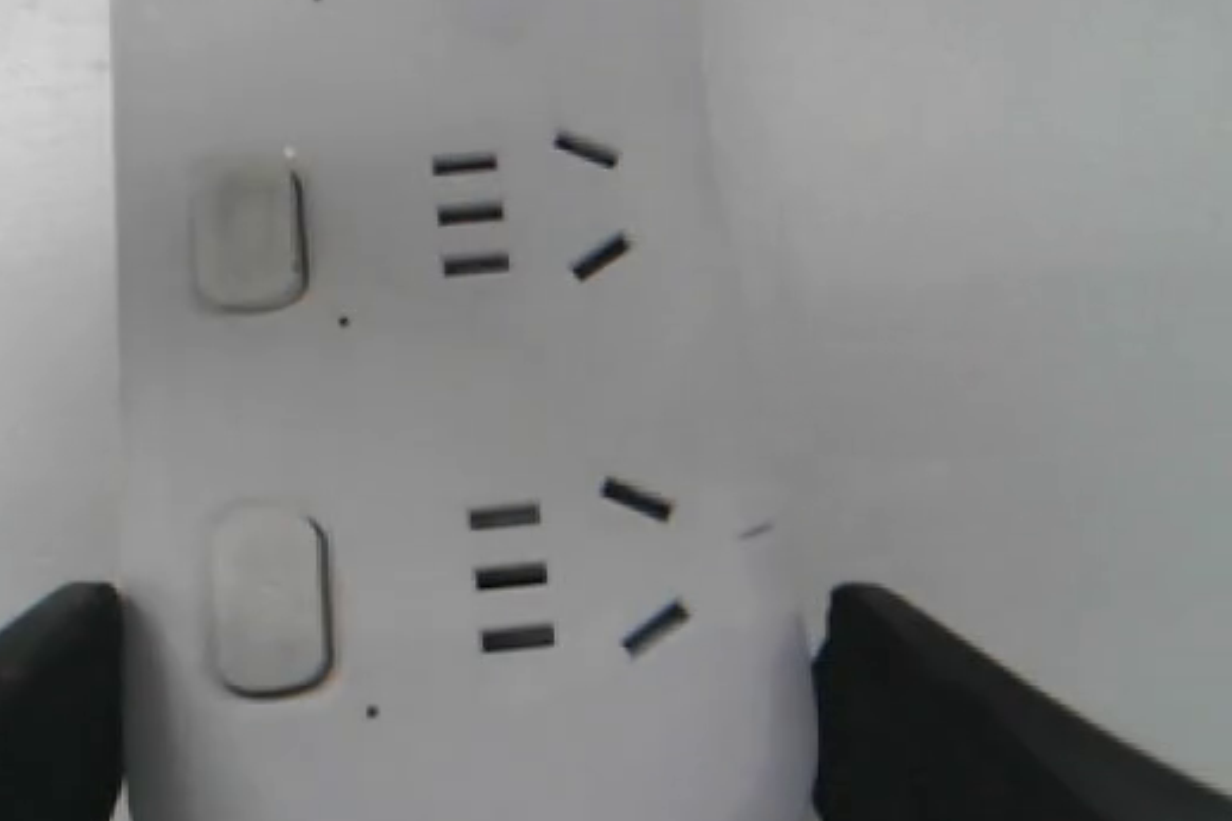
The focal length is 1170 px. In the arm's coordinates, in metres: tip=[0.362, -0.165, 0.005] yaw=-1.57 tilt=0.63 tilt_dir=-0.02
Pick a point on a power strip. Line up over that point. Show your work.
Power strip: at (467, 660)
Where the gripper would land: (483, 716)
Gap right in the image ≈ -0.001 m
Gap up in the image ≈ 0.005 m
Image right, in the arm's axes = (cos(yaw), sin(yaw)) = (cos(-1.57), sin(-1.57)) = (0.001, -1.000)
Image up, in the arm's axes = (-sin(yaw), cos(yaw)) = (1.000, 0.001)
Move = gap right · image right + gap up · image up = -0.001 · (0.001, -1.000) + 0.005 · (1.000, 0.001) = (0.005, 0.001) m
New position = tip + move = (0.362, -0.165) + (0.005, 0.001) = (0.367, -0.164) m
Length of the move = √(0.005² + 0.001²) = 0.005 m
Lined up to begin with (within 0.02 m)? 0.005 < 0.02, so yes
